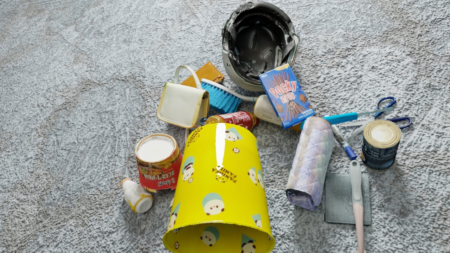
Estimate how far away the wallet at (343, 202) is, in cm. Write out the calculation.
Edge pixels: (347, 173), (347, 223)
Actual size ≈ 11.4 cm
Size in the image = 223 − 173 = 50 px
Focal length ≈ 320 px
Depth = focal length × actual size / size in the image = 320 × 11.4 / 50 = 73.0 cm
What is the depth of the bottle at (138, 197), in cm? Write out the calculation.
Edge pixels: (120, 182), (150, 208)
Actual size ≈ 10.7 cm
Size in the image = √((150 − 120)² + (208 − 182)²) = 40 px
Depth = focal length × actual size / size in the image = 320 × 10.7 / 40 = 85.6 cm
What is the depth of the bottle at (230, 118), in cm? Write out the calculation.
Edge pixels: (202, 118), (257, 124)
Actual size ≈ 14.9 cm
Size in the image = √((257 − 202)² + (124 − 118)²) = 55 px
Depth = focal length × actual size / size in the image = 320 × 14.9 / 55 = 86.7 cm
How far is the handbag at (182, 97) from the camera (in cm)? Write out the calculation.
Edge pixels: (190, 67), (172, 124)
Actual size ≈ 17.7 cm
Size in the image = √((190 − 172)² + (124 − 67)²) = 60 px
Depth = focal length × actual size / size in the image = 320 × 17.7 / 60 = 94.4 cm
